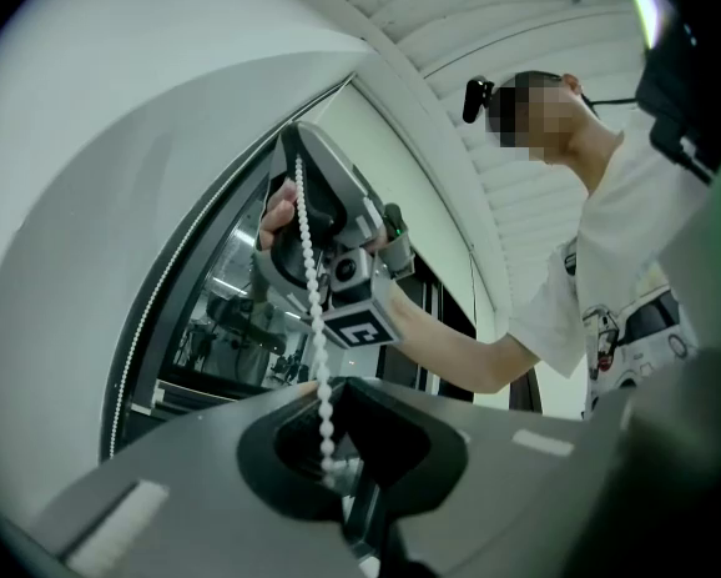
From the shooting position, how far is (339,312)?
0.14 meters

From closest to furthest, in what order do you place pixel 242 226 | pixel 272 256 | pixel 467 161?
1. pixel 272 256
2. pixel 242 226
3. pixel 467 161

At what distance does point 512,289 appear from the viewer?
2.61 metres

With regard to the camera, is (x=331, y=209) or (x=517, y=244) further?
(x=517, y=244)

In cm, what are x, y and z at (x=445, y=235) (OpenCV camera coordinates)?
(56.6, -35.2, 117.3)

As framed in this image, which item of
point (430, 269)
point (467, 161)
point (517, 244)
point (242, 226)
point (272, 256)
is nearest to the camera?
point (272, 256)

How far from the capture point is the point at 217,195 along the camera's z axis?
0.880ft

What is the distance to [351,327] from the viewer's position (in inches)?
5.62

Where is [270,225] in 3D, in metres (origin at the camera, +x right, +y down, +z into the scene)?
(-0.062, -0.044, 0.118)

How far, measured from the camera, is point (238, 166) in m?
0.29

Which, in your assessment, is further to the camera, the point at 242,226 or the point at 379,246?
the point at 242,226

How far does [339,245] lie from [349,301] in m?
0.05

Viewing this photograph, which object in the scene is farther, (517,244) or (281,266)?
(517,244)

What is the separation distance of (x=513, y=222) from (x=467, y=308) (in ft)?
4.02

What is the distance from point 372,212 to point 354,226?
0.059 ft

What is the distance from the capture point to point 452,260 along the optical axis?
1.16 meters

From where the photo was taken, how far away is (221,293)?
27.9 cm

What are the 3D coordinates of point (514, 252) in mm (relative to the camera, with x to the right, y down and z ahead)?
(1898, -436, 1968)

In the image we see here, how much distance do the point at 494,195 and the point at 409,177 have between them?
111.6 centimetres

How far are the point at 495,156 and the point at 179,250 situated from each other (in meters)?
1.90

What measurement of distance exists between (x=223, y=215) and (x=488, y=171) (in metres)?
1.83

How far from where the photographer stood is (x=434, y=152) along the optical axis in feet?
3.47

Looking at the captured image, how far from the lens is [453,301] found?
1.06 meters
